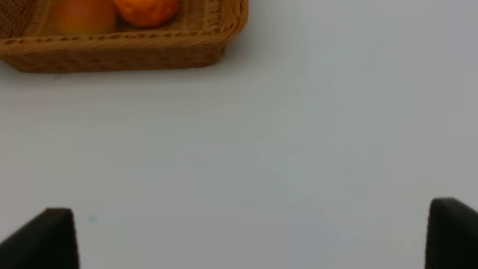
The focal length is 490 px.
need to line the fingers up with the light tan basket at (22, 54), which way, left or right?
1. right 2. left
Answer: 2. left
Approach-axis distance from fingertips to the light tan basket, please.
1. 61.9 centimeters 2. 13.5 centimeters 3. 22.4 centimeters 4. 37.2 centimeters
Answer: 4. 37.2 centimeters
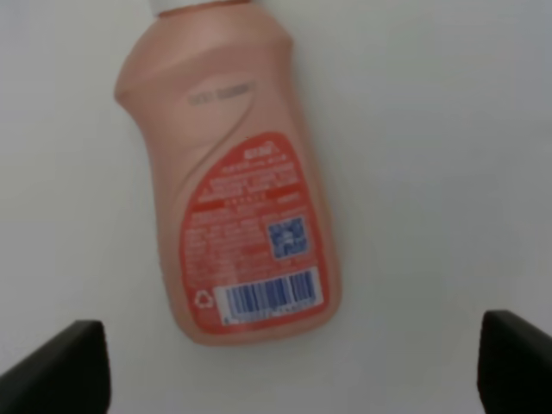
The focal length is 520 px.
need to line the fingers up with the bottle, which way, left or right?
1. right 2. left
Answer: 2. left
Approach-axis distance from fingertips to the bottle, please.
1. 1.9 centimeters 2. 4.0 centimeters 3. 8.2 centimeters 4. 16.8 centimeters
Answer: 2. 4.0 centimeters
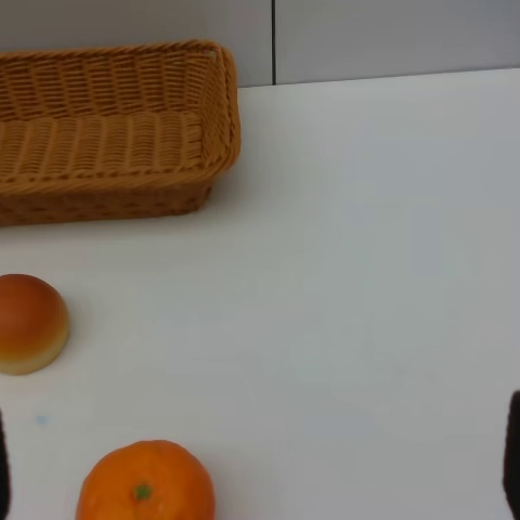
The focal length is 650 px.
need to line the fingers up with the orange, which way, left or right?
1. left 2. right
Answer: 1. left
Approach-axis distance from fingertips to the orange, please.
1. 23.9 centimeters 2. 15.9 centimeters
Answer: 2. 15.9 centimeters
